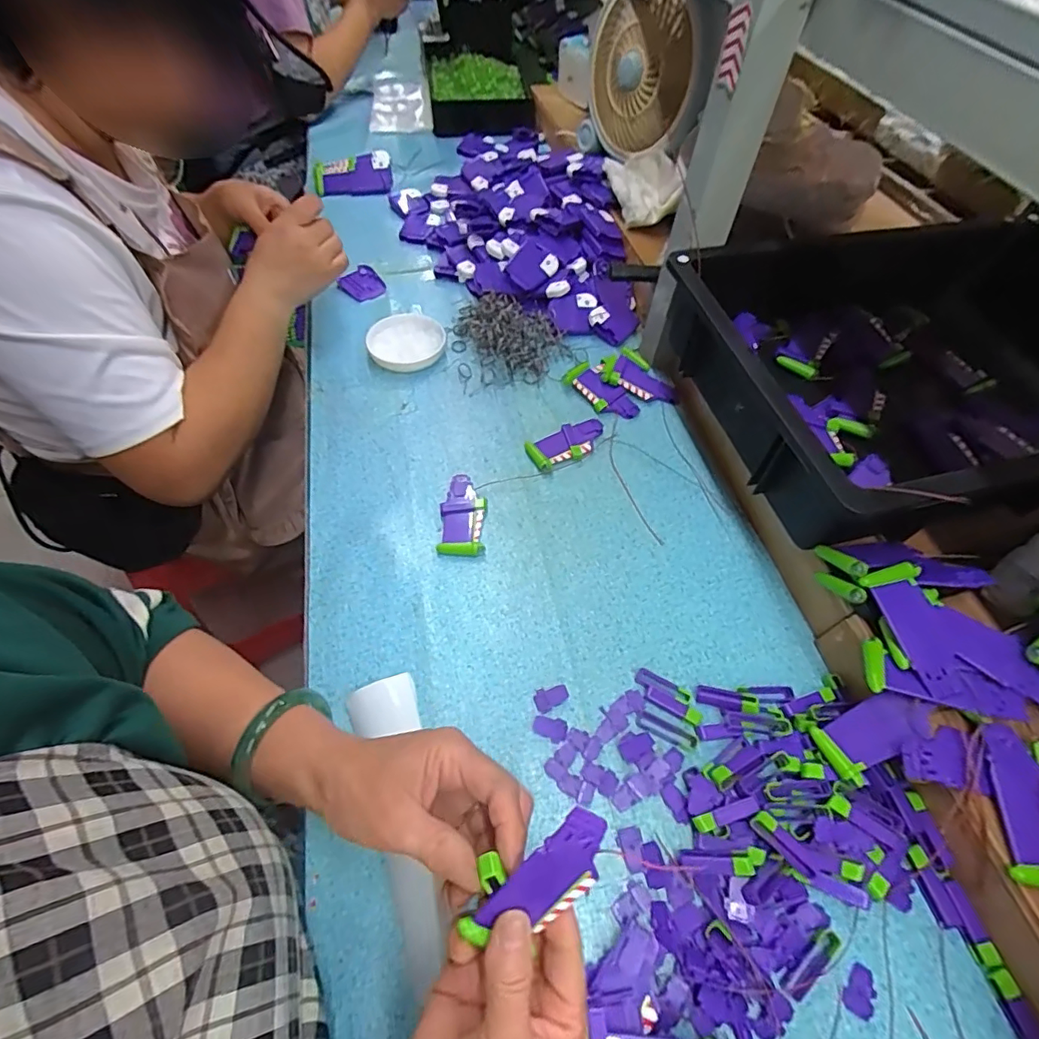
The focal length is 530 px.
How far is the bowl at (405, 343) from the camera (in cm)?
64.7
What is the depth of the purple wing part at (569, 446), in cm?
56.3
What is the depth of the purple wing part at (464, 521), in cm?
51.1
